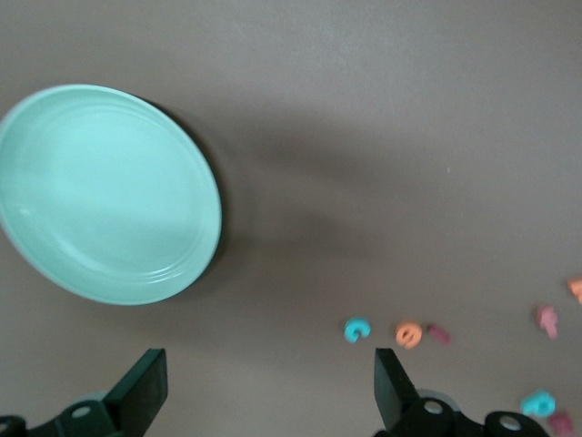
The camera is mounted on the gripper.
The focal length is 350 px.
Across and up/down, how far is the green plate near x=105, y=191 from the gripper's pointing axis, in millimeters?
160 mm to the left; 76 mm up
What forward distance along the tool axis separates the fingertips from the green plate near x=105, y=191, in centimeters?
16.1 cm
